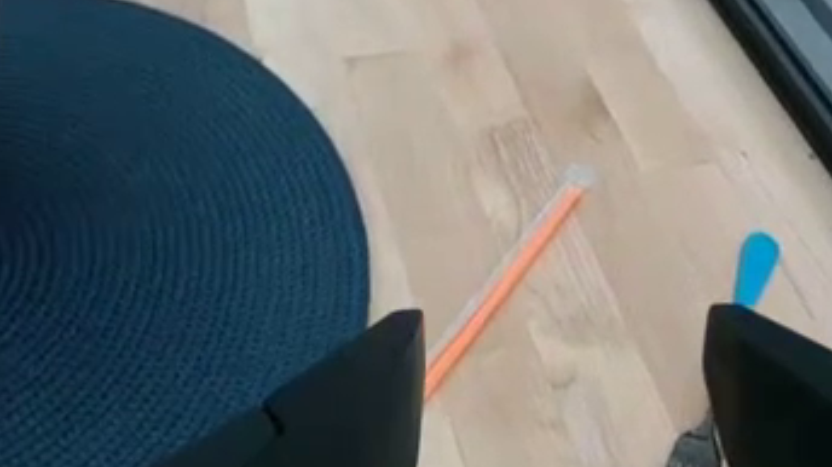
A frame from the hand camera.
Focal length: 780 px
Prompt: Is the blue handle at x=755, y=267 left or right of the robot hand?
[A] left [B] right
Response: [B]

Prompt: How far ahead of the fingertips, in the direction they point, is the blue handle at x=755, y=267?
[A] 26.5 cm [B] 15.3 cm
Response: [A]

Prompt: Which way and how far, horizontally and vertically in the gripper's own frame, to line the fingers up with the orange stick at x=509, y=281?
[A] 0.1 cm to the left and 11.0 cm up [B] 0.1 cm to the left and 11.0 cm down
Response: [B]

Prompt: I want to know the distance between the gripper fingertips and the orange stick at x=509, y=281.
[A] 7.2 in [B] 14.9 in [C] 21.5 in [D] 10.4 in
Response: [D]

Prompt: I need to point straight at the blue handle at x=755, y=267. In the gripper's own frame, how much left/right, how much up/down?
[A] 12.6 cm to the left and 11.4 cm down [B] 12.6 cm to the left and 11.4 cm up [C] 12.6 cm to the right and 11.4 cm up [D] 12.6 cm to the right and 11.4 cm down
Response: [D]

